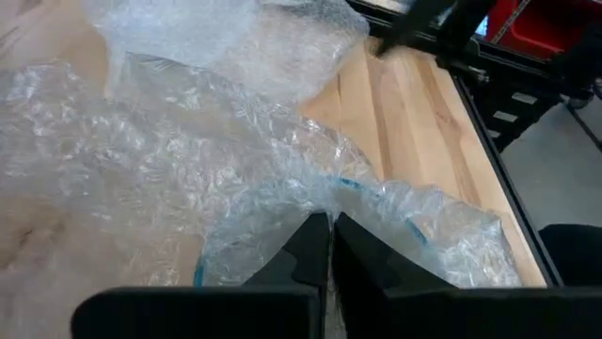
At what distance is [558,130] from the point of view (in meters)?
1.78

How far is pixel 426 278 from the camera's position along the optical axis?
0.201ft

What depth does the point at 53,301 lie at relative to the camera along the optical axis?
0.14 m

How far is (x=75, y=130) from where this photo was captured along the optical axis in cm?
19.3

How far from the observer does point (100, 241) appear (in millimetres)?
162

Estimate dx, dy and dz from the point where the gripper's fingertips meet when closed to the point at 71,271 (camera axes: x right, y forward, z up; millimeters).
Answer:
(-126, 41, -31)

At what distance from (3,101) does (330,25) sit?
29.9 centimetres

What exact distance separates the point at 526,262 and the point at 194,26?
345mm

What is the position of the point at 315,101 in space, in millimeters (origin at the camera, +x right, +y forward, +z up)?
(11, 278, 65)

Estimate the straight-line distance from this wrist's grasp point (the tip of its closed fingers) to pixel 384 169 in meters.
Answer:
0.15

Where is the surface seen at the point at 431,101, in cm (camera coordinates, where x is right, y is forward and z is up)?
(13.8, 32.8, 7.7)

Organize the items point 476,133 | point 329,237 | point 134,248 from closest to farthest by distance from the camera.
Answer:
point 329,237, point 134,248, point 476,133

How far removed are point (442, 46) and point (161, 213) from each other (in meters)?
0.41

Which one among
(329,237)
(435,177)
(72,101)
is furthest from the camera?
(435,177)

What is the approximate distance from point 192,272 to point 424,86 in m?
0.31

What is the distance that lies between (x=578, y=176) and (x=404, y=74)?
1.79 metres

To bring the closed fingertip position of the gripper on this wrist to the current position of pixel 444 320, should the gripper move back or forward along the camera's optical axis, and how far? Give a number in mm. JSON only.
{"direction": "back", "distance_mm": 72}

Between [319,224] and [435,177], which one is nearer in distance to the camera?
[319,224]

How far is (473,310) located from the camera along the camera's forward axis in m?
0.04

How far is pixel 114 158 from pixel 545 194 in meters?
1.76

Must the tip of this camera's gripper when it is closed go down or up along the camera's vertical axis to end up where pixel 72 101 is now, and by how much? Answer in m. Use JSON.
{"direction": "up", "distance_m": 0.067}

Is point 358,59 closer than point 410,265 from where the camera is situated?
No

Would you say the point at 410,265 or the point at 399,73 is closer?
the point at 410,265

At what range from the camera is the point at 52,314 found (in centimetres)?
13.8

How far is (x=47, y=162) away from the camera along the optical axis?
0.17 m

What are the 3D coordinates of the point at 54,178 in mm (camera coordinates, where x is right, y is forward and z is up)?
(-143, 172, -4)

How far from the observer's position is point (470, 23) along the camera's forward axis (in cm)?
40.7
